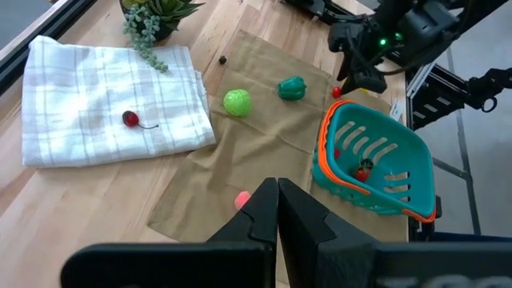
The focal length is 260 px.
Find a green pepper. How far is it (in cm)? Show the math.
Location: (292, 86)
Opposite edges: (278, 88), (305, 88)
Size in pixels = 305 - 278 = 27 px
Actual size: about 5.4 cm
Distance = focal length * actual size / size in pixels = 260 * 5.4 / 27 = 52.0 cm
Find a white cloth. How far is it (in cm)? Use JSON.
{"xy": [88, 83], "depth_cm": 38.4}
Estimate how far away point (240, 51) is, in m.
0.55
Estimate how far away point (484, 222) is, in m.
1.93
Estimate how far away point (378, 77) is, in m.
0.45
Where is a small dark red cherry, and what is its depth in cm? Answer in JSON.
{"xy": [130, 118], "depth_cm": 37.8}
